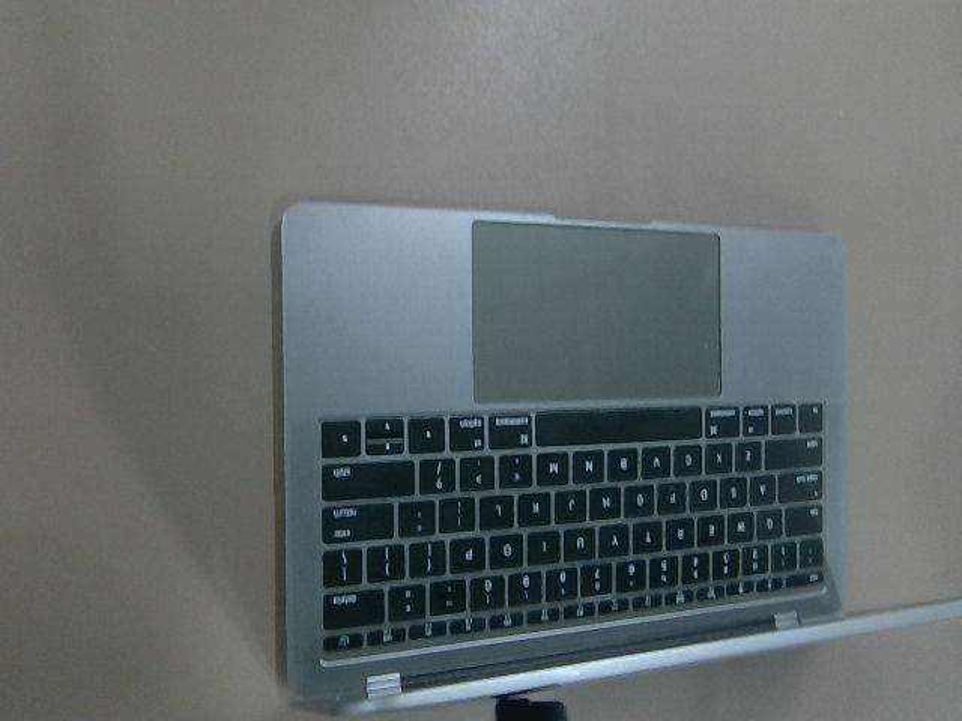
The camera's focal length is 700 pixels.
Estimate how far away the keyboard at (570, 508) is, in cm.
34.5
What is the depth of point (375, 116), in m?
0.319
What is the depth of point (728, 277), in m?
0.369
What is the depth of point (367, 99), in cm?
31.7
